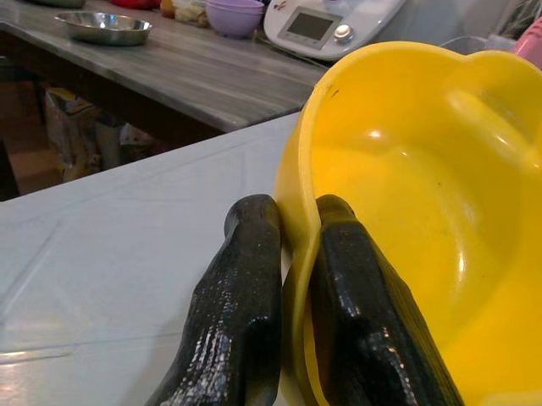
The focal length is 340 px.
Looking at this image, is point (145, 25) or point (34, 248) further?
point (145, 25)

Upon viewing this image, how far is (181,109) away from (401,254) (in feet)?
1.17

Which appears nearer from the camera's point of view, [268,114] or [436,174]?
[436,174]

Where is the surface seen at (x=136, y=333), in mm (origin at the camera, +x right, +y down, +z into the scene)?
(-57, 60, 151)

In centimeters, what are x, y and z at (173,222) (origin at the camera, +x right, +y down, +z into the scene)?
(-6.1, 1.6, 22.2)

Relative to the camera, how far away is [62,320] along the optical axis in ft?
0.49

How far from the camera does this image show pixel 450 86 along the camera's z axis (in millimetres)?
136

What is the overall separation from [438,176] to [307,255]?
4.41 inches

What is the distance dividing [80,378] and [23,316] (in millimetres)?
42

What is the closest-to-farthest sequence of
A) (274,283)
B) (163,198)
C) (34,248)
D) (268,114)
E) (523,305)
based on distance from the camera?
(274,283) < (523,305) < (34,248) < (163,198) < (268,114)

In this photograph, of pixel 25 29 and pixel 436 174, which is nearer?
pixel 436 174

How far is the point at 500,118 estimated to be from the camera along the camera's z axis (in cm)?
14.4

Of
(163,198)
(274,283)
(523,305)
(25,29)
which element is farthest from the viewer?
(25,29)

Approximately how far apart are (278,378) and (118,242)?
0.528ft

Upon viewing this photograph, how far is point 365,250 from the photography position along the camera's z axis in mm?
66

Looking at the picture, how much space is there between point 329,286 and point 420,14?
987 mm

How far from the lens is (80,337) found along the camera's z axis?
0.14m

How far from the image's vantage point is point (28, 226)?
0.20 metres

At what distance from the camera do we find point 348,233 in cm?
6.9

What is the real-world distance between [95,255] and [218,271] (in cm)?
14.9

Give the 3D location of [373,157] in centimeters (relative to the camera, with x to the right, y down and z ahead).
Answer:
(4.6, -1.7, 15.0)

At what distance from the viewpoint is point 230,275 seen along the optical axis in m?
0.06

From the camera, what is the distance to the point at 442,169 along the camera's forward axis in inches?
6.15
